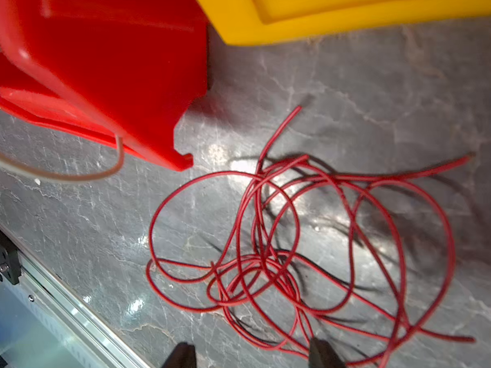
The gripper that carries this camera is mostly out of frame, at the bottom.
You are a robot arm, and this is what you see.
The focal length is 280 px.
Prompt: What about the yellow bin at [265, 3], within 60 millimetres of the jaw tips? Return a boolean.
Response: false

